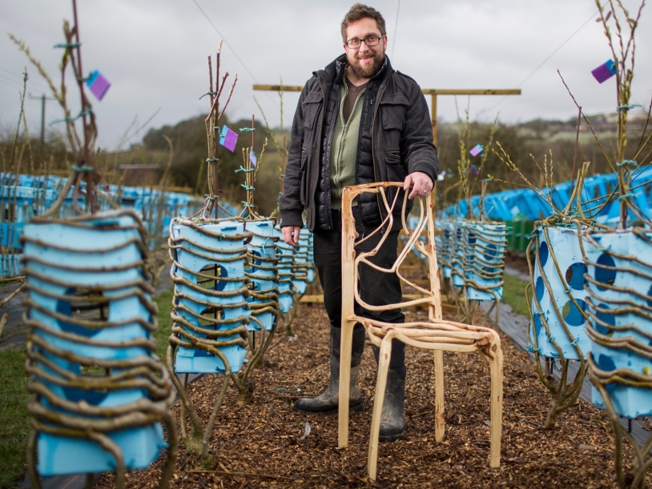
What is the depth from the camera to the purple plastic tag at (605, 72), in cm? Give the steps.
Edges: (594, 77), (614, 63)
Actual size across the view: about 8.4 cm
Apparent size = sqrt((614 - 594)^2 + (77 - 63)^2) = 24 px
Focal length: about 560 px
Depth = focal length * actual size / apparent size = 560 * 8.4 / 24 = 196.0 cm
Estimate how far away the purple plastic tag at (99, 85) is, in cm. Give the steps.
Edges: (88, 75), (105, 93)
Actual size across the view: about 6.2 cm
Apparent size = sqrt((105 - 88)^2 + (93 - 75)^2) = 25 px
Depth = focal length * actual size / apparent size = 560 * 6.2 / 25 = 138.9 cm
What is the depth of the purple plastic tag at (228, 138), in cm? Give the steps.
Edges: (223, 124), (232, 152)
Actual size across the view: about 13.4 cm
Apparent size = sqrt((232 - 223)^2 + (152 - 124)^2) = 29 px
Depth = focal length * actual size / apparent size = 560 * 13.4 / 29 = 258.8 cm
